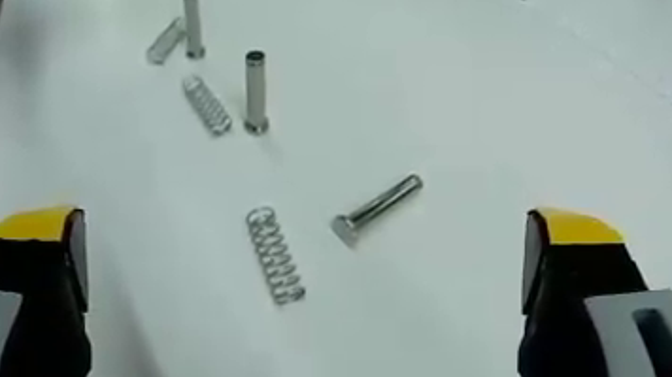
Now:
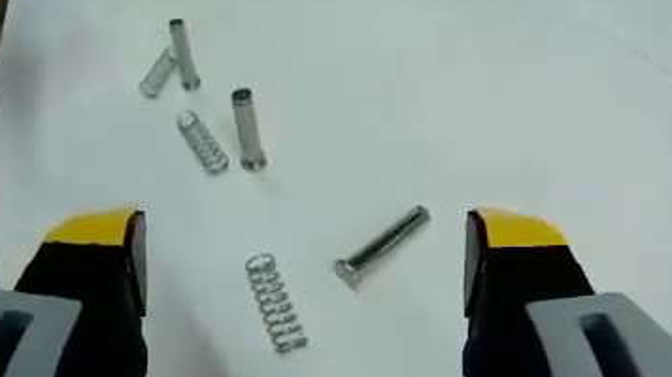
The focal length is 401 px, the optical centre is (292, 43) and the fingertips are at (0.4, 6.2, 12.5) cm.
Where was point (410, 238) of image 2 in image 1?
[404, 202]
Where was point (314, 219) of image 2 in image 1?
[313, 180]
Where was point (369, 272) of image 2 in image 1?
[366, 229]
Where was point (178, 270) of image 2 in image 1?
[178, 222]
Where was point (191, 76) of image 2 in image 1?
[197, 46]
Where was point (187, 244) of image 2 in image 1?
[188, 198]
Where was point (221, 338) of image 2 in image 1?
[221, 285]
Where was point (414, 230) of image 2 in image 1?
[406, 196]
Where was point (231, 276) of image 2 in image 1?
[231, 227]
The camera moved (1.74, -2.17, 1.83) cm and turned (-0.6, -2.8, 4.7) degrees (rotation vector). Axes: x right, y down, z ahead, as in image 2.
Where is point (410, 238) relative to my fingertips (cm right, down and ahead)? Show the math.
In image 1: (404, 202)
Lens distortion: too large to triangulate
Estimated depth ≈ 19.3 cm
Right of the camera ≈ 6.5 cm
Down from the camera ≈ 10.6 cm
Offset = (right, down, depth) - fingertips = (6.5, 10.6, 19.3) - (0.4, 6.2, 12.5) = (6.1, 4.4, 6.8) cm
Between the fingers? no
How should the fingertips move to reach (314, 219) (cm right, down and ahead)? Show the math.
In image 1: (313, 180)
Lens distortion: too large to triangulate
Estimated depth ≈ 21.0 cm
Right of the camera ≈ 1.2 cm
Down from the camera ≈ 9.9 cm
Offset = (right, down, depth) - fingertips = (1.2, 9.9, 21.0) - (0.4, 6.2, 12.5) = (0.8, 3.7, 8.5) cm
Between the fingers? no
